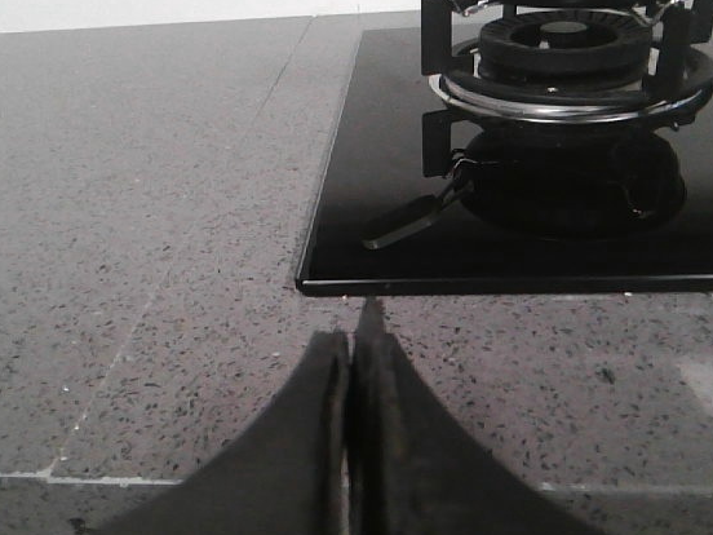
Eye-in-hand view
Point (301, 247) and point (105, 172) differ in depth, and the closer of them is point (301, 247).
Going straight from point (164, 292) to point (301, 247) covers 61 millimetres.
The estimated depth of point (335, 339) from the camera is 121 millimetres.
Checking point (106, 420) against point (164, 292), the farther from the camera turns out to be point (164, 292).
